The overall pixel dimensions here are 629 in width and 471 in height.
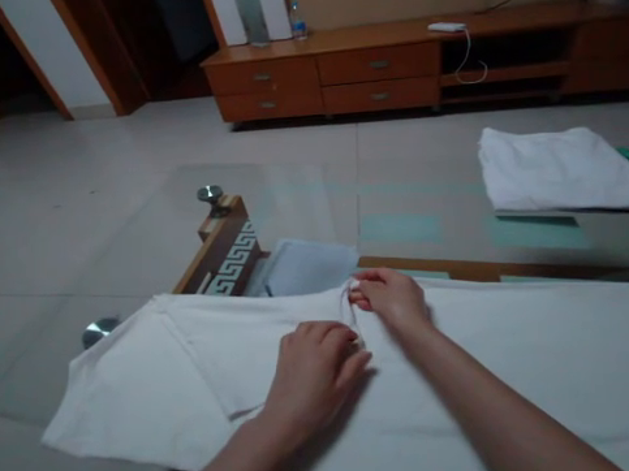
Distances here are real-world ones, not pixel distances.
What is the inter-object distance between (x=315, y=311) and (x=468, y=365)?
0.191 meters

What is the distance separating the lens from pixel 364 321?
529 mm

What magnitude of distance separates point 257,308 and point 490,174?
449 millimetres

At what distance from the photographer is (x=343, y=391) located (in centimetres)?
44.3

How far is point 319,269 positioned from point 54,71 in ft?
8.407

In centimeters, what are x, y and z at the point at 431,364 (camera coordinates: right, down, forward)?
(9.8, 14.2, 41.0)

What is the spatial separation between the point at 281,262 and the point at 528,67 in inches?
58.52

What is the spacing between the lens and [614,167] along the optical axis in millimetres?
604

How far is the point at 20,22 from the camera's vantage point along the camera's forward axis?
1.963 m

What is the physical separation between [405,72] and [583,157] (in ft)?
3.804

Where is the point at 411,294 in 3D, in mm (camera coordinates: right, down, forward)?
(101, 77, 476)

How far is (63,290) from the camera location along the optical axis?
135.1 cm

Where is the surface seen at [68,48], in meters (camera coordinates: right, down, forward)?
(-1.502, -1.476, 2.085)

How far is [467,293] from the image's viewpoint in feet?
1.783

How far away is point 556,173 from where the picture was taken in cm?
62.2

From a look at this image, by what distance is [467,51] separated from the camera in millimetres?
1482

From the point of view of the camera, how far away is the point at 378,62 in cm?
150.6

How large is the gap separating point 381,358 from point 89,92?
2766mm
